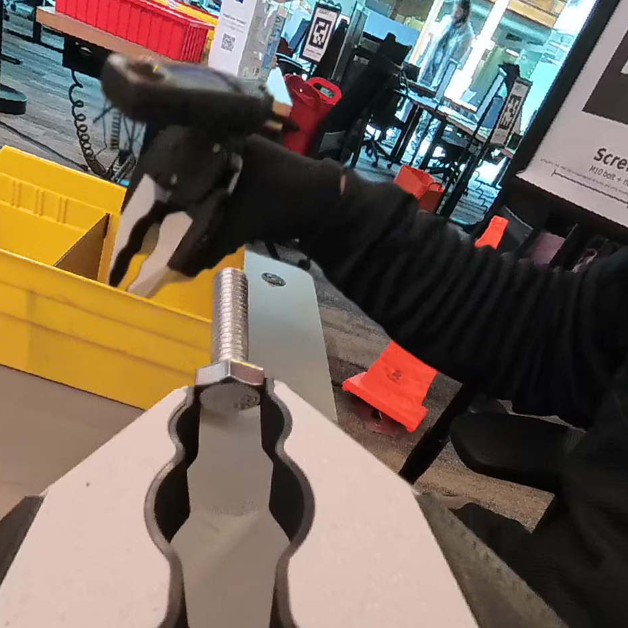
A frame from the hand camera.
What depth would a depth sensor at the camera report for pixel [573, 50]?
Roughly 704 mm.

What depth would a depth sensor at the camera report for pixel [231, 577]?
Roughly 315 mm.

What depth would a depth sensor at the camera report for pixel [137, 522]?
Roughly 79 mm.

